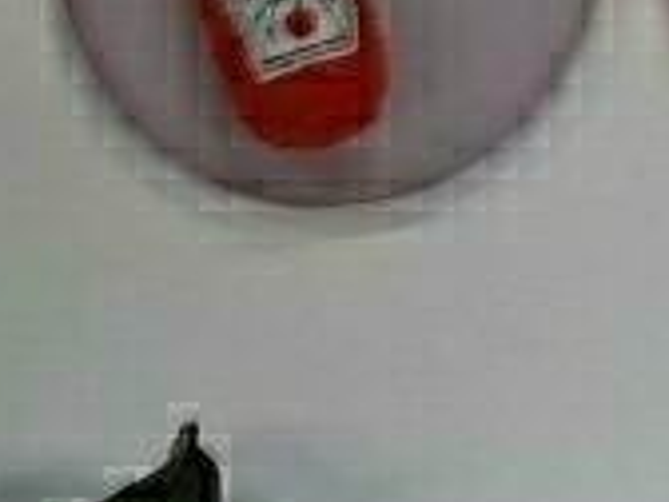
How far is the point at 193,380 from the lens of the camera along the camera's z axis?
0.55 meters

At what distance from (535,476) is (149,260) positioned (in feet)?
0.65

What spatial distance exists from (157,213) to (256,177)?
0.05 m

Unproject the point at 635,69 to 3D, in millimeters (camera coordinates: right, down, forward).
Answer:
(129, -78, 538)

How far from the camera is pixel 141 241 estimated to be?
542 mm

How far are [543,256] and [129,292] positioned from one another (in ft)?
0.60

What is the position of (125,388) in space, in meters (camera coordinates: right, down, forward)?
(-0.094, 0.062, 0.545)

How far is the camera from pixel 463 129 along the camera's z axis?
0.54m

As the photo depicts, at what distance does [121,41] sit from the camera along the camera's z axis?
0.52 m

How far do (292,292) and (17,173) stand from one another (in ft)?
0.43

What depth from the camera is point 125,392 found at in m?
0.55

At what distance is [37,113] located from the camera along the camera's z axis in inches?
20.93

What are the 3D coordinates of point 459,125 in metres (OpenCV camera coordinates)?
(0.054, -0.054, 0.535)

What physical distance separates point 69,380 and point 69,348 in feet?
0.05

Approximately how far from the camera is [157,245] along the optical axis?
0.54 metres

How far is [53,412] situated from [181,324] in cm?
7.0

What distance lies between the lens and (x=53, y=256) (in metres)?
0.54

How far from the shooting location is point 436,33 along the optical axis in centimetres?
53.3
